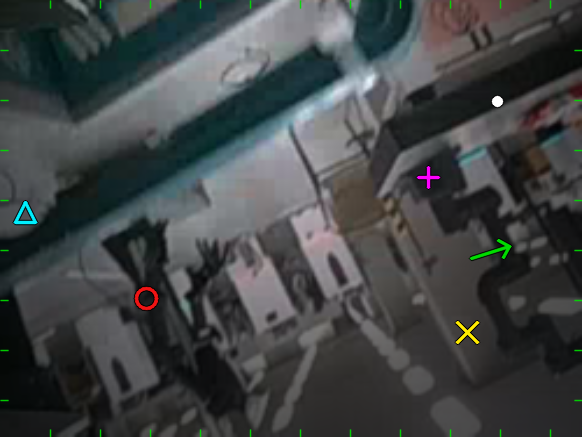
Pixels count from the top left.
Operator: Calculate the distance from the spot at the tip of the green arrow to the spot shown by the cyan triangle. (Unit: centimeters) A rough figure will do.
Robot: 227 centimetres
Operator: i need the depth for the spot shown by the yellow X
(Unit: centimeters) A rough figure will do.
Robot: 544 centimetres
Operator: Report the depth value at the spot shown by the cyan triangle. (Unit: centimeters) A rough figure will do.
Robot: 274 centimetres
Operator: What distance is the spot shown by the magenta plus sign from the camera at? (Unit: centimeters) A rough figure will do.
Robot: 164 centimetres
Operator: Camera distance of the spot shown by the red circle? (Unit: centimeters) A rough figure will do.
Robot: 236 centimetres
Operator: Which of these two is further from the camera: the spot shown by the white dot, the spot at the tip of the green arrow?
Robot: the spot at the tip of the green arrow
